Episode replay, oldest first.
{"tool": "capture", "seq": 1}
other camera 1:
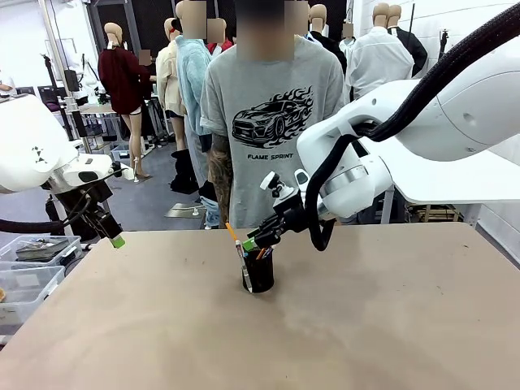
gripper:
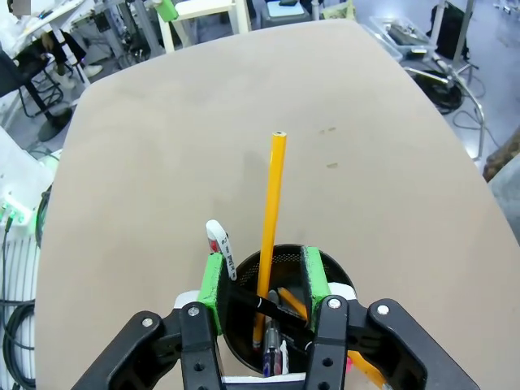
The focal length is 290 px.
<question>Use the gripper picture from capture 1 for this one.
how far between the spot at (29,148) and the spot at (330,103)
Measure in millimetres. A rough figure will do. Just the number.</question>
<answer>2425</answer>
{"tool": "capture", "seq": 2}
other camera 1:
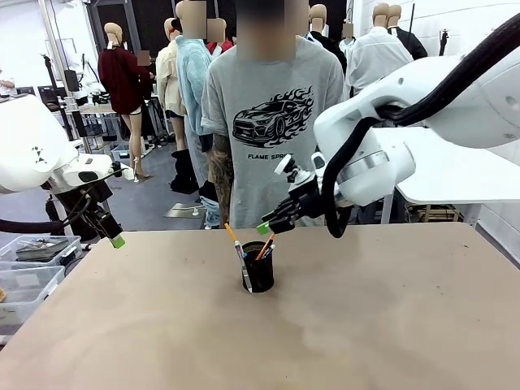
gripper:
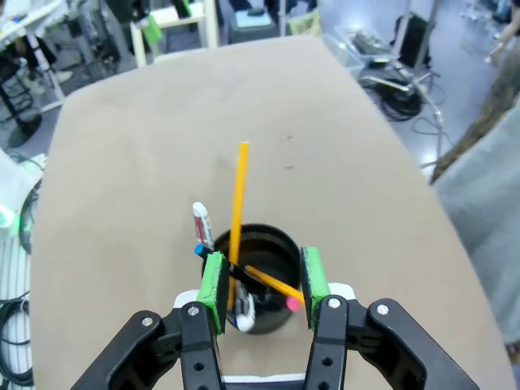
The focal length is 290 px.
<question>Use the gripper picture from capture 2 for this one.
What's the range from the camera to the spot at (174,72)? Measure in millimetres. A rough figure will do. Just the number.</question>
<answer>535</answer>
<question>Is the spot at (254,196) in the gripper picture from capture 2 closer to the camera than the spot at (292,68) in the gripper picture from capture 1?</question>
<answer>yes</answer>
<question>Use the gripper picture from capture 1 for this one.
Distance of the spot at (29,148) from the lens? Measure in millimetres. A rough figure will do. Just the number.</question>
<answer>1814</answer>
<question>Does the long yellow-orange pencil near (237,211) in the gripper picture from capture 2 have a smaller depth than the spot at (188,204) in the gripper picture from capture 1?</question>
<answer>yes</answer>
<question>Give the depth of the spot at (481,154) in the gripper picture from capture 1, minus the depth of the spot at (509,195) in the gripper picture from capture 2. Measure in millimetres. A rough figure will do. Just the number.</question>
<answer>933</answer>
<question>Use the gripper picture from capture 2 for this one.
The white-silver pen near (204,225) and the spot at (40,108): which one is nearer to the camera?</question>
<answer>white-silver pen near (204,225)</answer>
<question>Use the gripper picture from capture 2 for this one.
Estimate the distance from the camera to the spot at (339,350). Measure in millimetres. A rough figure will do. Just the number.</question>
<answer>80</answer>
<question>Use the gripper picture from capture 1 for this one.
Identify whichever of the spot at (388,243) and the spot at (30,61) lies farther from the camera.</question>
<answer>spot at (30,61)</answer>
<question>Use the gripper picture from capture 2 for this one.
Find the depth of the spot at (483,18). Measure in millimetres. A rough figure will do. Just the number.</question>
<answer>2631</answer>
